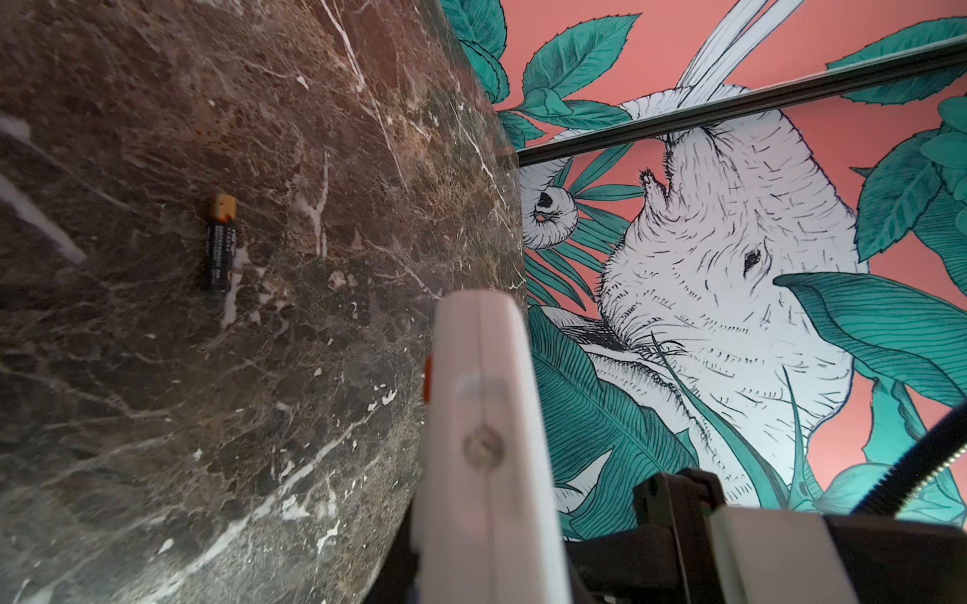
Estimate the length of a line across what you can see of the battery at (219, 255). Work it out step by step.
Actual size ≈ 4.3 cm
Edge pixels: (218, 291), (223, 193)
Apparent size = sqrt((223 - 218)^2 + (291 - 193)^2) = 98 px
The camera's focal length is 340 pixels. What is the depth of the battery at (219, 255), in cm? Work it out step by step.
Distance from the camera = focal length * actual size / apparent size = 340 * 4.3 / 98 = 14.9 cm
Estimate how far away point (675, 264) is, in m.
0.766
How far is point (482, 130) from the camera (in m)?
0.586
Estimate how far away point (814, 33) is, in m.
0.596
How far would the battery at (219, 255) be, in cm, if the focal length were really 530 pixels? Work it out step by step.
Distance from the camera = focal length * actual size / apparent size = 530 * 4.3 / 98 = 23.3 cm
